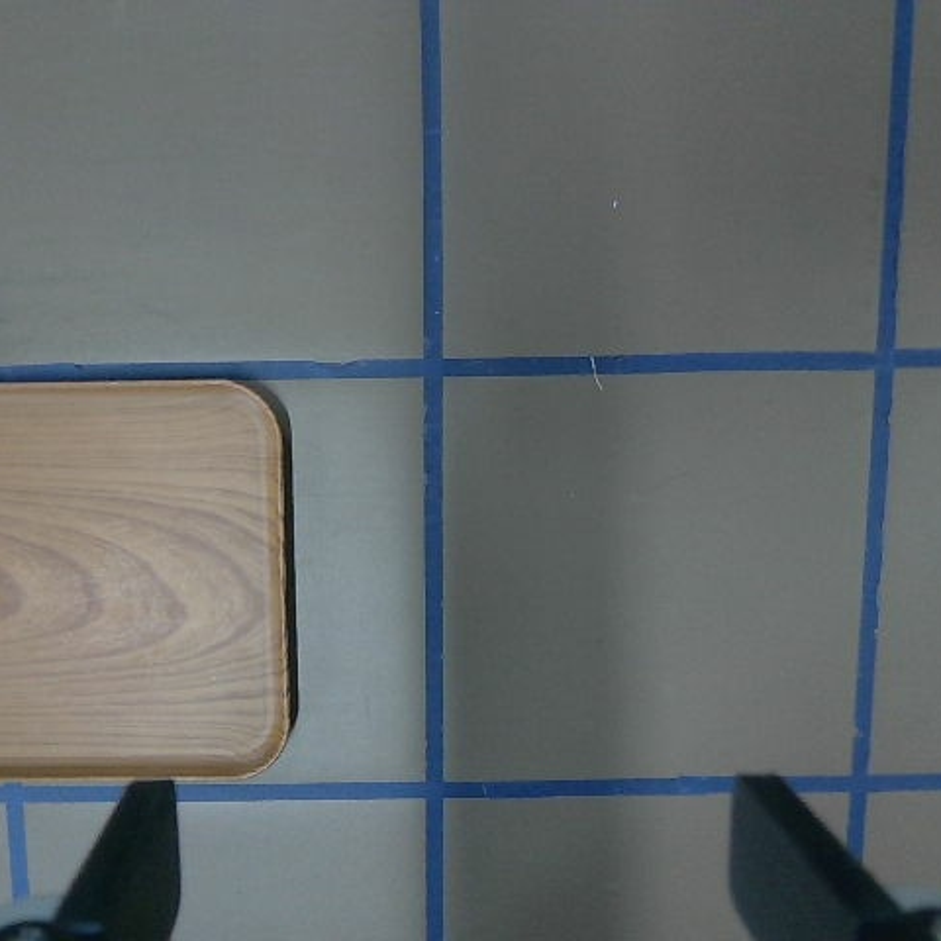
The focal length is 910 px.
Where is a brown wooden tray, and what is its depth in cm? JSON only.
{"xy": [8, 583], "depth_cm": 50.5}
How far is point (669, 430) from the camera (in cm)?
49.2
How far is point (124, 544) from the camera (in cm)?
50.2
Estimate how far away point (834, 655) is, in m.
0.507
